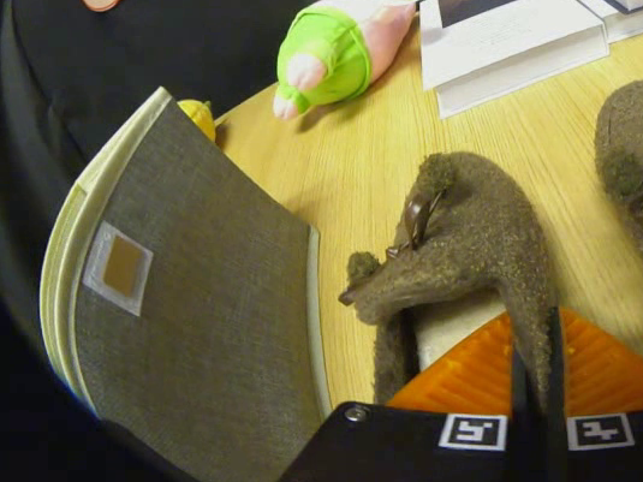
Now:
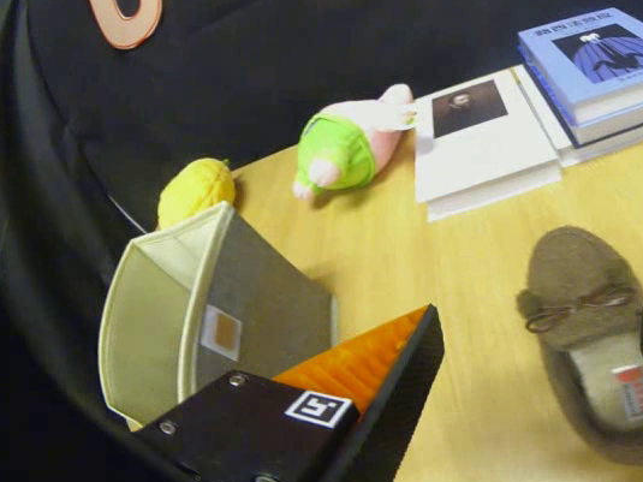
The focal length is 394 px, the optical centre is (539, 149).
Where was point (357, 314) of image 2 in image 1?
[346, 248]
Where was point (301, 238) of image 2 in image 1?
[282, 169]
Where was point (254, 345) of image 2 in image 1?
[172, 291]
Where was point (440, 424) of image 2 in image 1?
hidden
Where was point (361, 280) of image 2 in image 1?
[352, 204]
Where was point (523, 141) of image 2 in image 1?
[556, 16]
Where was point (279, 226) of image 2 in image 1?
[259, 162]
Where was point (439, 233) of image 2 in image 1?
[455, 131]
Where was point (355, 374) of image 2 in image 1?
on the gripper
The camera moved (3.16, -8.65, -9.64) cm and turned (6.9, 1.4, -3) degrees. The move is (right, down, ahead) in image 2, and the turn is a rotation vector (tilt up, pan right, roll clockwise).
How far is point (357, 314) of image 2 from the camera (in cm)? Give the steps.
Same point in image 1: (346, 248)
Lens distortion: too large to triangulate
Estimated depth ≈ 33.4 cm
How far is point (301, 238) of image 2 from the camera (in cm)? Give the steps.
Same point in image 1: (282, 169)
Lens distortion: too large to triangulate
Estimated depth ≈ 44.7 cm
